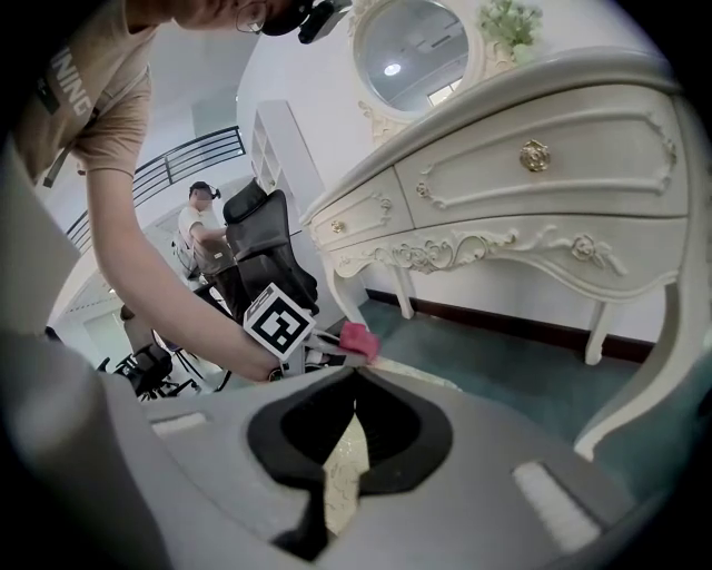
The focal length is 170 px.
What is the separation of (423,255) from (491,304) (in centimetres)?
61.6

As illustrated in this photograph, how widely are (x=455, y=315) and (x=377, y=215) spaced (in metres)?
0.76

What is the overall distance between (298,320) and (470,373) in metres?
0.74

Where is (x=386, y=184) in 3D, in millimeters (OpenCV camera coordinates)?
(53, -190, 288)

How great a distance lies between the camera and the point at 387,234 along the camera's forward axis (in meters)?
0.35

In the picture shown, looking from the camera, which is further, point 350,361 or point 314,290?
point 314,290

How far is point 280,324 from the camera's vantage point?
19.0cm

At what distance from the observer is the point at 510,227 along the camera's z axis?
165 mm

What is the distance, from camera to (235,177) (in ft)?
7.78

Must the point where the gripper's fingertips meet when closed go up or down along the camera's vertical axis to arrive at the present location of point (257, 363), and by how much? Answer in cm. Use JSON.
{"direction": "down", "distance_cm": 4.8}

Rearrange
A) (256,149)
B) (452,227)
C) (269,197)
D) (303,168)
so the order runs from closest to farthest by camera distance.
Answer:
1. (452,227)
2. (269,197)
3. (303,168)
4. (256,149)

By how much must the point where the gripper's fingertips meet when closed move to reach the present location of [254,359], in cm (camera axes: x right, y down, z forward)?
(-12.4, 4.0, 7.5)

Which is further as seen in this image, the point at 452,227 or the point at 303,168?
the point at 303,168

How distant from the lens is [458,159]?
17.2 centimetres

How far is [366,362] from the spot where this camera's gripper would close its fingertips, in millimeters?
192

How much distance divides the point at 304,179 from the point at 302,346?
4.356ft

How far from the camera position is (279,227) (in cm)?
86.2

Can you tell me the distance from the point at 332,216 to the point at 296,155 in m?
1.11

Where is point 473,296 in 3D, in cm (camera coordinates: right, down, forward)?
(54.8, 5.7, 71.1)

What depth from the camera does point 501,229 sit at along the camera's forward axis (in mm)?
176

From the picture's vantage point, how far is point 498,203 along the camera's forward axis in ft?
0.53

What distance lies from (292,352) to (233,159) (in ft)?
12.97

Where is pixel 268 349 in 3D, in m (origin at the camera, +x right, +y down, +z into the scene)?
(-0.109, 0.078, 0.182)

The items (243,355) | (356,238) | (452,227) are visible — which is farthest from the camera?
(356,238)

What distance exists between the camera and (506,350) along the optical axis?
567 millimetres

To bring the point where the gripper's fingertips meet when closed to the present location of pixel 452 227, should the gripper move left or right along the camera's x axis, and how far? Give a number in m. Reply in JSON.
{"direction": "right", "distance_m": 0.154}

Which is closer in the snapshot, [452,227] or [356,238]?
[452,227]
